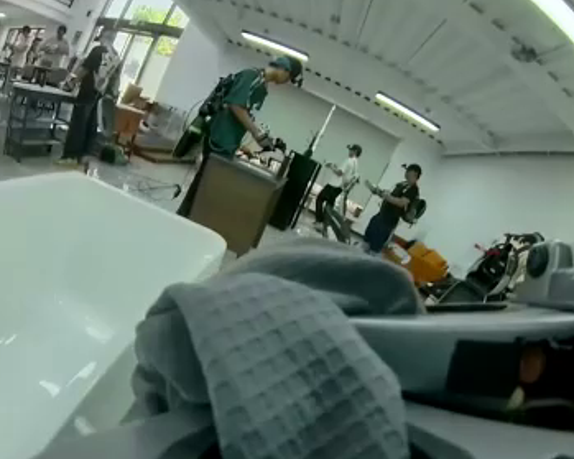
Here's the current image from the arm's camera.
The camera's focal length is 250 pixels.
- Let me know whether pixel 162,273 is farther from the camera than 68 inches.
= No.
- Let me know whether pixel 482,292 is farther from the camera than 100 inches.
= No.
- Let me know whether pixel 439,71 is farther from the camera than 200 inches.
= No.
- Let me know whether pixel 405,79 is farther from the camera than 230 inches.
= No.
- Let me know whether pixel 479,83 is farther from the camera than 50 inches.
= Yes.
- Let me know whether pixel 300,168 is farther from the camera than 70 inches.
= Yes.
